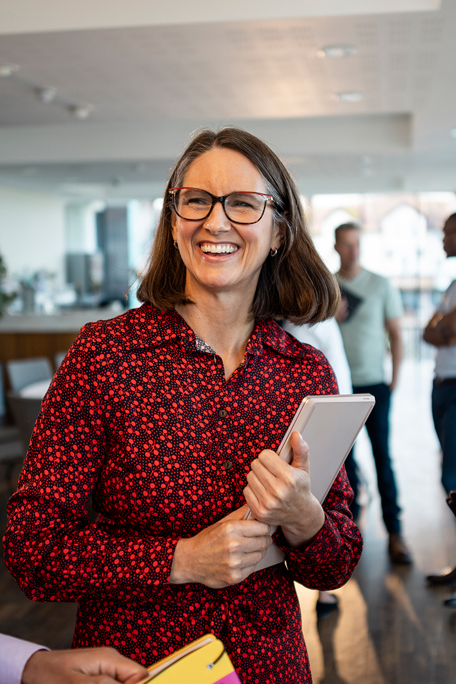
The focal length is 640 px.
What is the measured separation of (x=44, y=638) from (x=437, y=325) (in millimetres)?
2558

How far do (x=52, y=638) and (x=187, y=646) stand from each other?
2490 mm

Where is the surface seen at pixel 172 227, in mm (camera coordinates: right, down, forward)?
(-118, -244, 1364)

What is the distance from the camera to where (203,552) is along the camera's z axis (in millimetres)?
1026

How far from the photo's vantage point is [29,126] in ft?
23.2

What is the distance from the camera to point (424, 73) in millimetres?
4816

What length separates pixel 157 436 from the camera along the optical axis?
1.12 meters

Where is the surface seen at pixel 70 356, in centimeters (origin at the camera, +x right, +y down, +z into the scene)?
(-28, 3, 113)

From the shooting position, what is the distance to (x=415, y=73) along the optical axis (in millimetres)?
4832

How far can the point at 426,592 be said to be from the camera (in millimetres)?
3449

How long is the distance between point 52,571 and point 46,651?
0.39 feet

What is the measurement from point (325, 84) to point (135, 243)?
9.43m

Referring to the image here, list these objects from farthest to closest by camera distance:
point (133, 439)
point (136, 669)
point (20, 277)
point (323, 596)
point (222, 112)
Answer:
point (20, 277) > point (222, 112) > point (323, 596) > point (133, 439) > point (136, 669)

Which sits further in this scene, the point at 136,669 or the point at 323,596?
the point at 323,596

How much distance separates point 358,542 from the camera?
1.26 m

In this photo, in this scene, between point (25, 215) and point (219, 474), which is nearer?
point (219, 474)

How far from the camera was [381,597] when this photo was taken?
342 centimetres

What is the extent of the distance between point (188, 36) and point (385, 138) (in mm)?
3972

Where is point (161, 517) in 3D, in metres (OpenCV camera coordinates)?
(-0.12, 0.31, 1.12)

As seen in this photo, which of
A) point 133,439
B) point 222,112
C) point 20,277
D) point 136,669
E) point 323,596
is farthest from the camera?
point 20,277

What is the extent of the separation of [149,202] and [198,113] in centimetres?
760

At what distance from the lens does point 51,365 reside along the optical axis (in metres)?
7.27

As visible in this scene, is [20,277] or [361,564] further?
[20,277]
